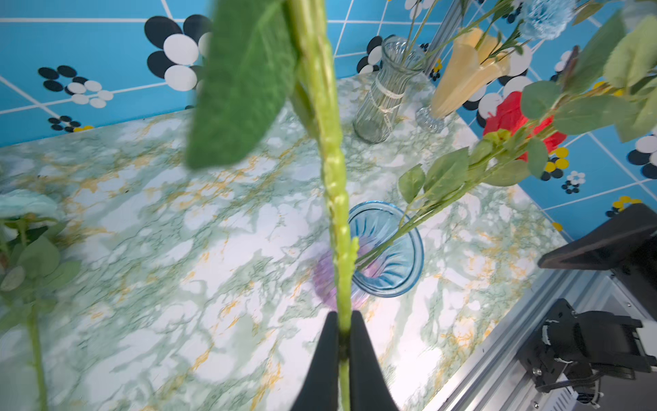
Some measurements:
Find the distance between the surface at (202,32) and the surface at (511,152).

Roughly 53.2 cm

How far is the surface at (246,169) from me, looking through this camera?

Roughly 50.3 cm

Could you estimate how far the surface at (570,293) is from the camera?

Roughly 54.4 cm

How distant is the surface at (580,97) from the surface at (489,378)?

Roughly 47.7 cm

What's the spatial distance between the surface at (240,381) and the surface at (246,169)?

Roughly 35.1 cm

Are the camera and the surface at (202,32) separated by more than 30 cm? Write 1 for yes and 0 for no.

1

